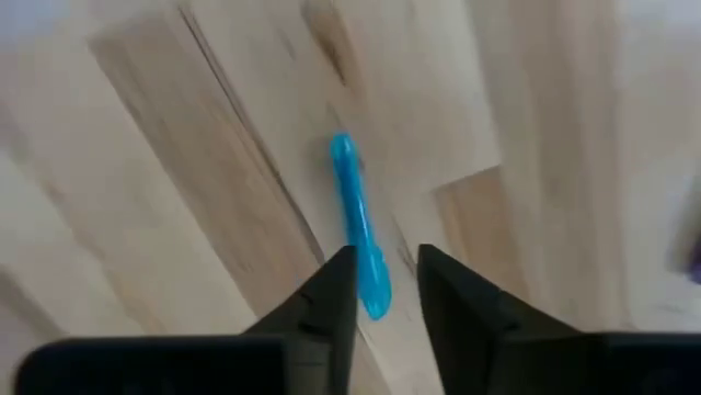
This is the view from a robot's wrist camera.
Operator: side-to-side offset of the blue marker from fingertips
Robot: left 0.009 m
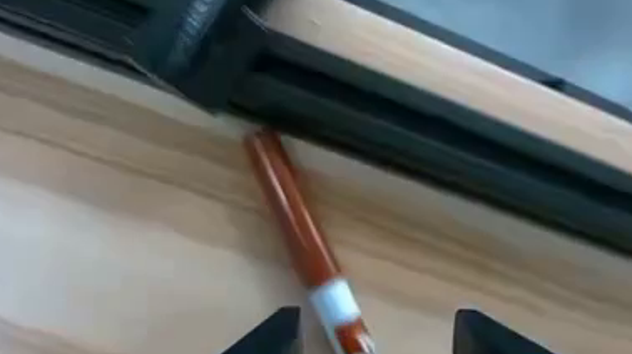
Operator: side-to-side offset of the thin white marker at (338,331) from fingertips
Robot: left 0.010 m
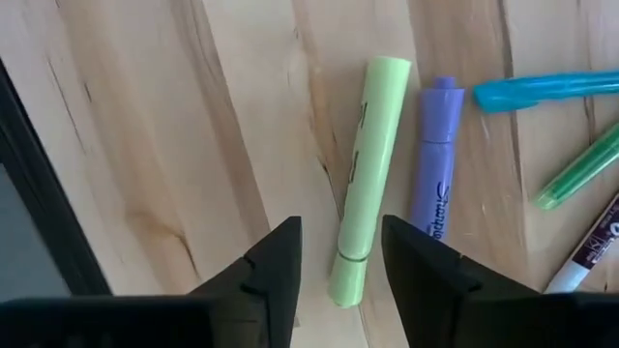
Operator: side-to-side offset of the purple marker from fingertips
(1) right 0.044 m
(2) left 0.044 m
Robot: (1) right 0.044 m
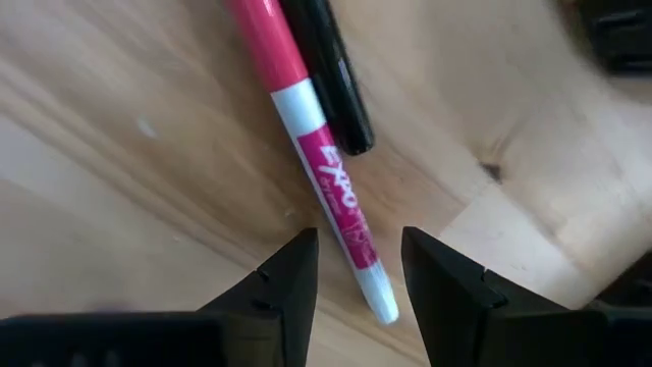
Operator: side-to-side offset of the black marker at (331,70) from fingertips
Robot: left 0.010 m
